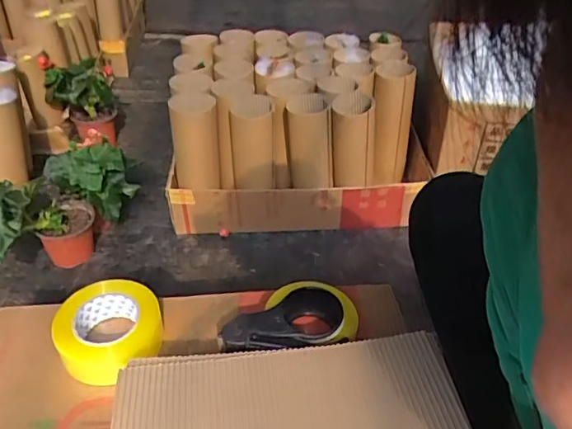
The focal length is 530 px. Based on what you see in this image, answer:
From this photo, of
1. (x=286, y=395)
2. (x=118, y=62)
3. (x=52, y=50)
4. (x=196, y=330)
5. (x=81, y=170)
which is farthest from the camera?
(x=118, y=62)

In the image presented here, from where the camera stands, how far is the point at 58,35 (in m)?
1.912

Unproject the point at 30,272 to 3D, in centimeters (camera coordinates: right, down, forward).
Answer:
(-58.4, 13.3, 120.7)

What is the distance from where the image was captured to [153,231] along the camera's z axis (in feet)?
4.343

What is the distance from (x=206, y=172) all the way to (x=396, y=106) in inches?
19.51

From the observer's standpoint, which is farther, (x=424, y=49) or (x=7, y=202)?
(x=424, y=49)

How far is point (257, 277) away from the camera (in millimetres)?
1195

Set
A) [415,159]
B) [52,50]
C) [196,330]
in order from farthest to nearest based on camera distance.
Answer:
[52,50] > [415,159] > [196,330]

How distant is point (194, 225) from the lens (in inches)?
51.26

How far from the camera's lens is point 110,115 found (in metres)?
1.841

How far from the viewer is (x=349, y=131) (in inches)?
43.13

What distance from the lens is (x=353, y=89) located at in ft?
3.851

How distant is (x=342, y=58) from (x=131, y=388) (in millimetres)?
1011

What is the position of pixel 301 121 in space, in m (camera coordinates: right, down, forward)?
(0.033, -0.199, 1.138)

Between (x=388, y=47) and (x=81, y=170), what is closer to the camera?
(x=81, y=170)

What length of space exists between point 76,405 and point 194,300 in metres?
0.200

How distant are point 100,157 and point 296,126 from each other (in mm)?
440

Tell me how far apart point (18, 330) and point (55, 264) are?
1.814ft

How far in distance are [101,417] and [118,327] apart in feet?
0.446

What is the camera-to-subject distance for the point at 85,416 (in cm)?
62.0

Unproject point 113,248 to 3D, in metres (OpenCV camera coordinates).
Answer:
(-0.413, 0.082, 1.266)

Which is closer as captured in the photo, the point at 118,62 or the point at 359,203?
the point at 359,203

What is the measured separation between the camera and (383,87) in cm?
116.6
